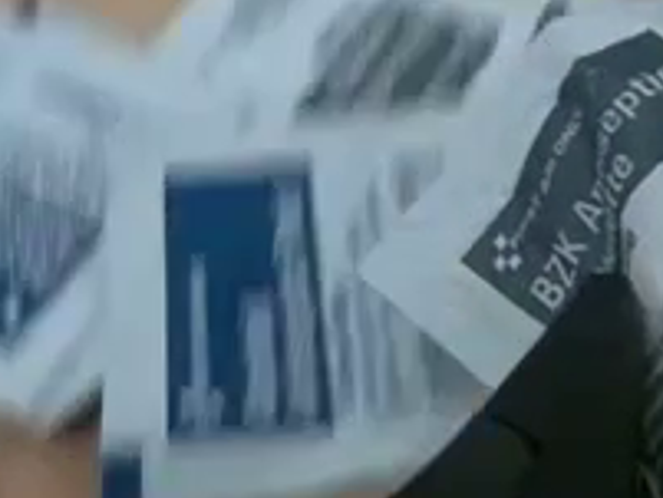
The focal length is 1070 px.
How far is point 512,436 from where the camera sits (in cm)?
7.1

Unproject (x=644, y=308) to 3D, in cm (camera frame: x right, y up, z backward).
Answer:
(2.9, -0.6, -9.6)

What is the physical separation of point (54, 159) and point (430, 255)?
5.3cm

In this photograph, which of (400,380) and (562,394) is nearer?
(562,394)

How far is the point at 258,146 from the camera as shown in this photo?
148 millimetres

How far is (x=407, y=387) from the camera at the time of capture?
126 mm

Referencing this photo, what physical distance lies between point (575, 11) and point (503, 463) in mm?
105

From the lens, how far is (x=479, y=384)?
0.12 meters

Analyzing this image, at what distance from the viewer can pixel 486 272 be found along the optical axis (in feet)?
0.42

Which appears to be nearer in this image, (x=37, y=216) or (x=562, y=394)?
(x=562, y=394)

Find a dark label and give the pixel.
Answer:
(601, 163)

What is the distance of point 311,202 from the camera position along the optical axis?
14.2 cm

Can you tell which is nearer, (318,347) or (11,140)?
(318,347)

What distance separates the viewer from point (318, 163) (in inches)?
5.72

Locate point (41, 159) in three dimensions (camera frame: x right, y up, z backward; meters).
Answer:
(-0.037, 0.012, -0.151)

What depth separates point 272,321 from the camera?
5.24 inches

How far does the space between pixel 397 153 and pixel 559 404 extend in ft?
0.24

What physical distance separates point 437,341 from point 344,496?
20 millimetres
